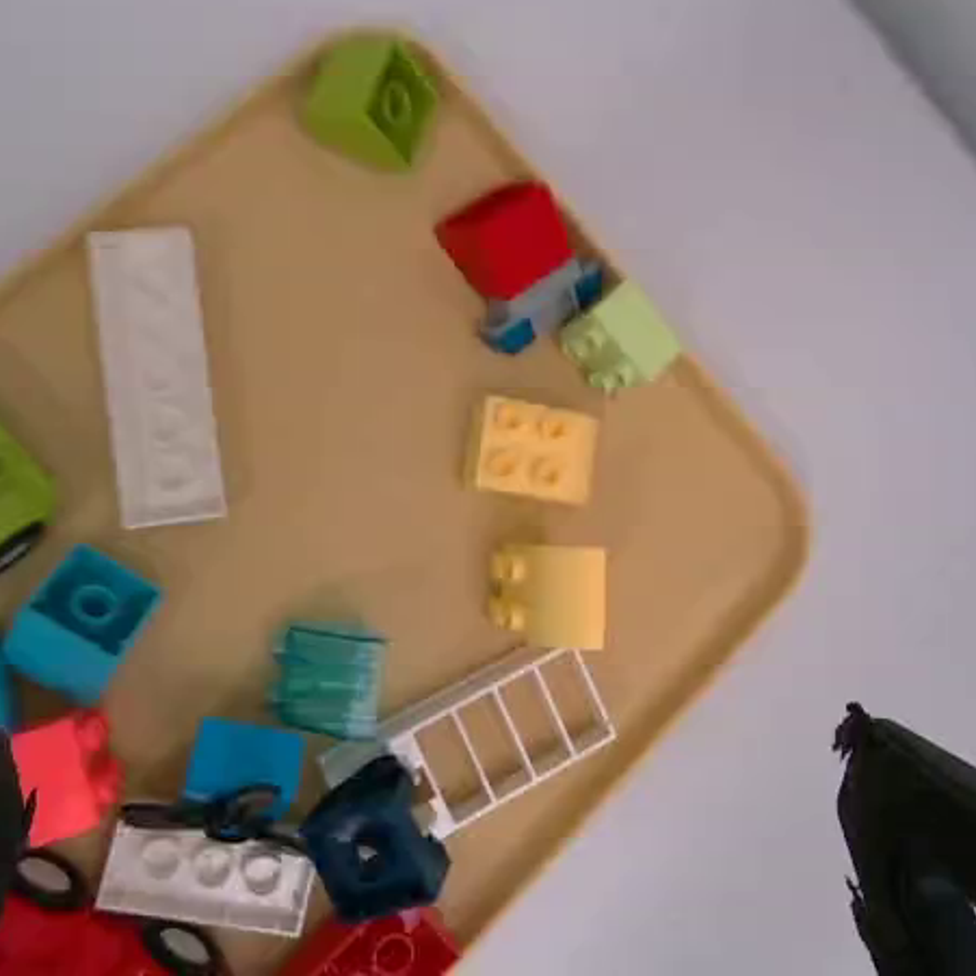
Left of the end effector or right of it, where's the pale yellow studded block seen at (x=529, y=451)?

Easy: right.

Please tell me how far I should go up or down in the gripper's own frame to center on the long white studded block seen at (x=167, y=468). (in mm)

For the arm to point straight at the long white studded block seen at (x=167, y=468), its up/down shift in the end effector's frame is 48mm down.

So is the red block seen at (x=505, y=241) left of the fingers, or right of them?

From what I can see, right.

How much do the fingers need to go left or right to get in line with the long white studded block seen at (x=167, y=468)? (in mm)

Roughly 85mm left for the long white studded block seen at (x=167, y=468).

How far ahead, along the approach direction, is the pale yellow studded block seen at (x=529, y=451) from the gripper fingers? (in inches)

Looks like 7.7in.

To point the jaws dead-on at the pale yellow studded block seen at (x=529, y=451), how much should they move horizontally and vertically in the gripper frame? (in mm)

To line the gripper up with the pale yellow studded block seen at (x=529, y=451) in its own frame, it should move 34mm right and 53mm down.

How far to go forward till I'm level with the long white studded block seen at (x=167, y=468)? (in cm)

Still 17.4cm.

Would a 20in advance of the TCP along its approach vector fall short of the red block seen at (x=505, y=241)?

No

